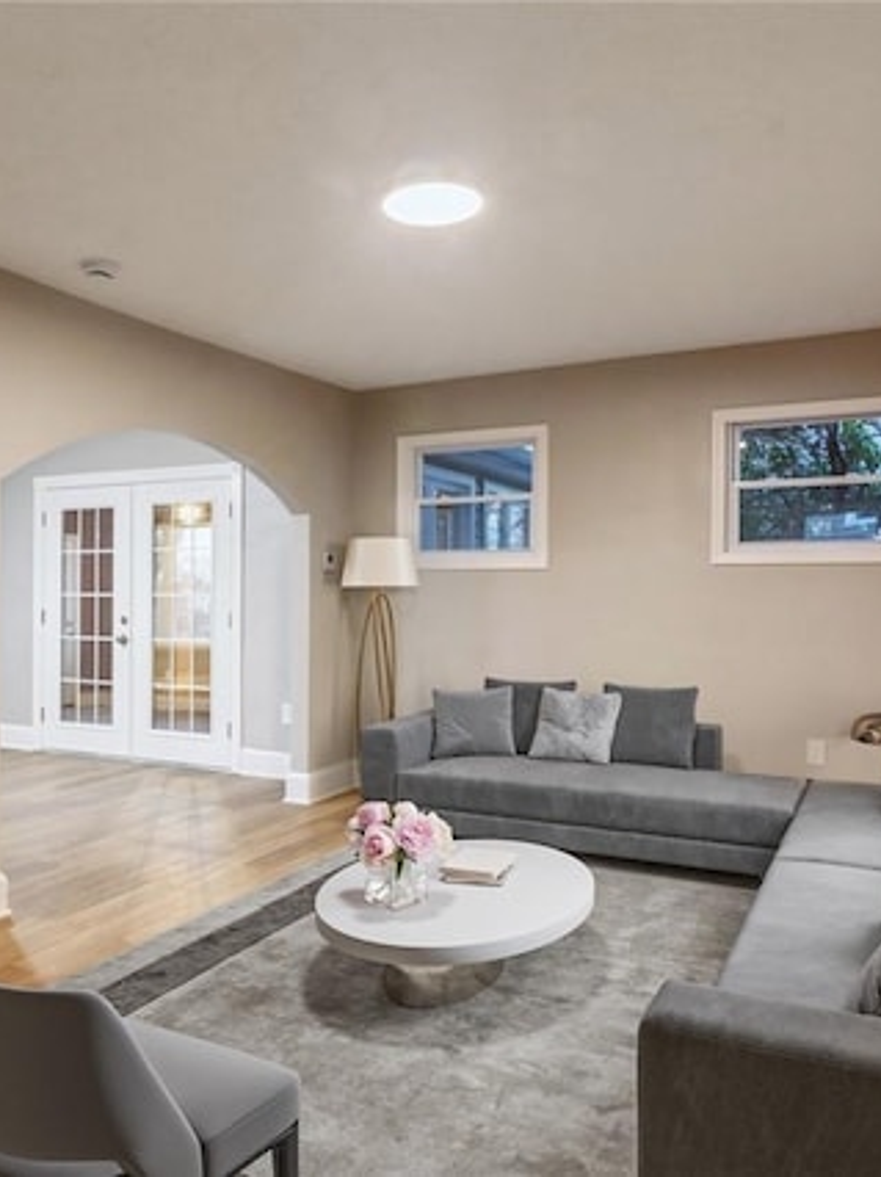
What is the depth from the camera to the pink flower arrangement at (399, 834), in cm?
297.3
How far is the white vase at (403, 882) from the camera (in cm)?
302.3
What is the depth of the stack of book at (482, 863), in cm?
331.8
